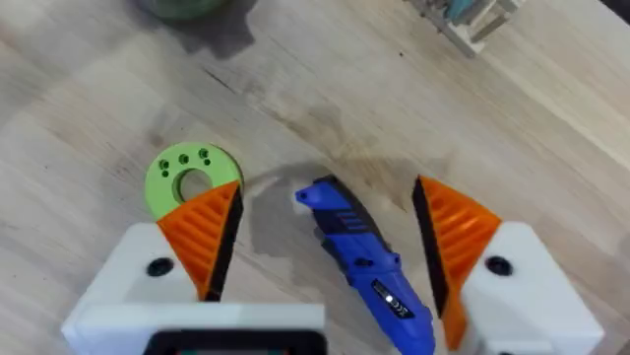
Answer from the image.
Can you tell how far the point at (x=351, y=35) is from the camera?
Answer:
about 38.0 cm
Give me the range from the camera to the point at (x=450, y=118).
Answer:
about 38.9 cm
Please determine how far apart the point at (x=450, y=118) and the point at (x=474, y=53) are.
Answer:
about 7.1 cm
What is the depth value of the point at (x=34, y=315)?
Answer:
about 35.0 cm
